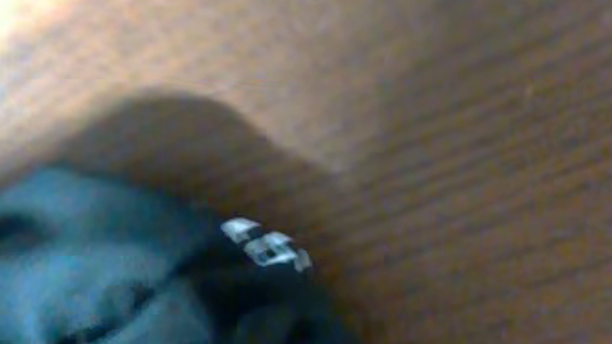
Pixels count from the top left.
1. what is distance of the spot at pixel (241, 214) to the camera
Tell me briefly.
Somewhere near 12.3 cm.
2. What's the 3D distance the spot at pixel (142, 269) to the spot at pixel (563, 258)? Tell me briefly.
Around 7.8 cm, point to point.
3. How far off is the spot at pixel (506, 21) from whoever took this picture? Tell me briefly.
The camera is 10.2 cm from the spot at pixel (506, 21).
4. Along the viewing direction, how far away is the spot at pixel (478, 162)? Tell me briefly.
The camera is 10.5 cm from the spot at pixel (478, 162).
